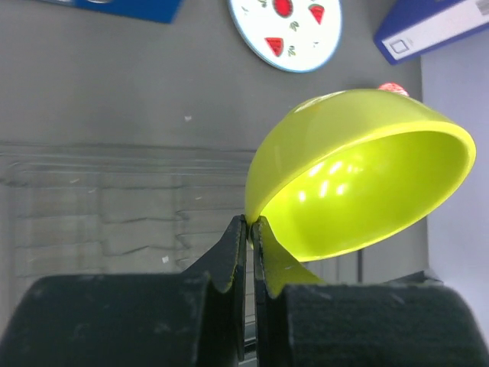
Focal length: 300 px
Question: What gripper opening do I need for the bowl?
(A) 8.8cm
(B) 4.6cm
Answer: (A) 8.8cm

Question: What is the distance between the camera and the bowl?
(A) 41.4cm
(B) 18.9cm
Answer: (B) 18.9cm

